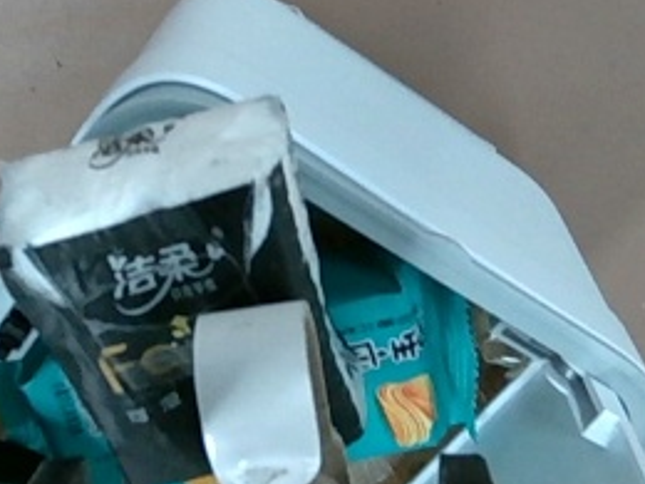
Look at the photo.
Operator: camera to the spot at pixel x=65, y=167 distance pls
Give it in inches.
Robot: Approximately 6.5 in
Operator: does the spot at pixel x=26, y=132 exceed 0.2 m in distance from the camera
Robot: Yes
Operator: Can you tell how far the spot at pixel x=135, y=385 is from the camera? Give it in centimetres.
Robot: Approximately 17.8 cm
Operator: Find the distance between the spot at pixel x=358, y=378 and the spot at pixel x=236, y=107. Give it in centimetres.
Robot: Approximately 8.5 cm
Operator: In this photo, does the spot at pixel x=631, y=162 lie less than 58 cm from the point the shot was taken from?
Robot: Yes
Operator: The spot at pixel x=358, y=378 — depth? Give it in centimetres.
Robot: Approximately 22.6 cm
